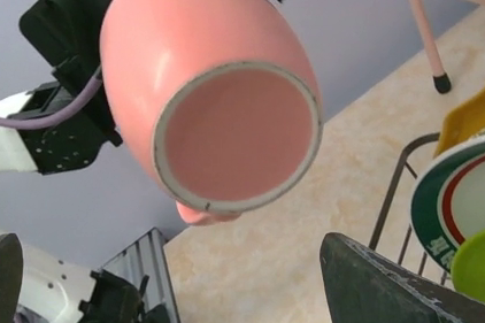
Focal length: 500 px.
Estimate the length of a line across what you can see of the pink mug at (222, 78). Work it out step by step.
True size ≈ 6.8 cm
Edges: (121, 129), (297, 41)
Size in the image = √((297 - 121)² + (129 - 41)²) = 197 px
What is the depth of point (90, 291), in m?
0.57
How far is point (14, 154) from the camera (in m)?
0.42
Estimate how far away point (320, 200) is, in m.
0.68
